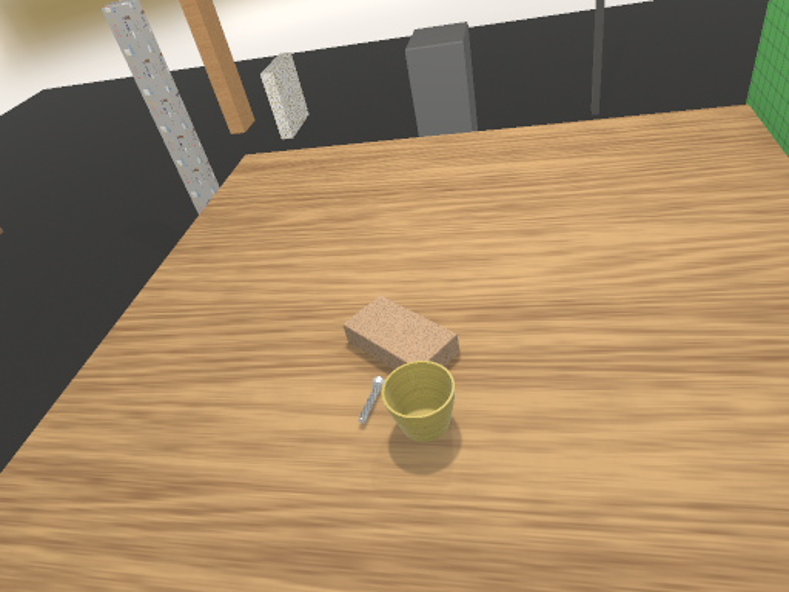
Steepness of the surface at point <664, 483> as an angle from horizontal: 0°
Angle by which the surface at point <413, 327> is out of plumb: 90°
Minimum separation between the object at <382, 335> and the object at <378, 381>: 2cm
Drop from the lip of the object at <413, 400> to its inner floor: 5cm
